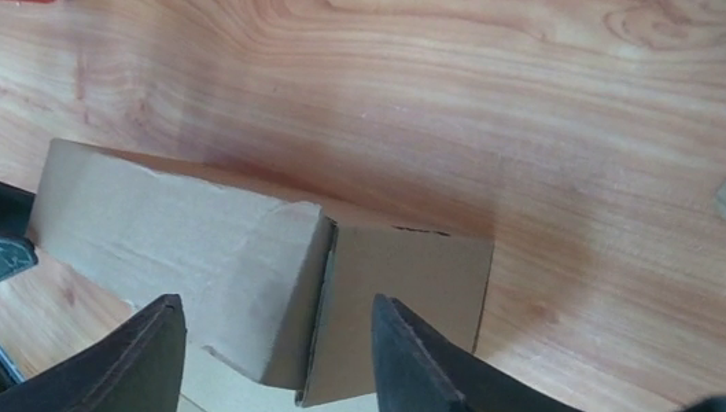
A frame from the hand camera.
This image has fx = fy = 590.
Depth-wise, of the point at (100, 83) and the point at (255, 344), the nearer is the point at (255, 344).
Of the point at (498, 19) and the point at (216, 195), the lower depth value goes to the point at (216, 195).
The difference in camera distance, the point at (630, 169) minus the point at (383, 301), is 6.3 cm.
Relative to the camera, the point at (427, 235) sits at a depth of 18.9 cm.
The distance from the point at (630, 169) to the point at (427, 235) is 6.7 cm.
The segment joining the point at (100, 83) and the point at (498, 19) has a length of 29.5 cm.
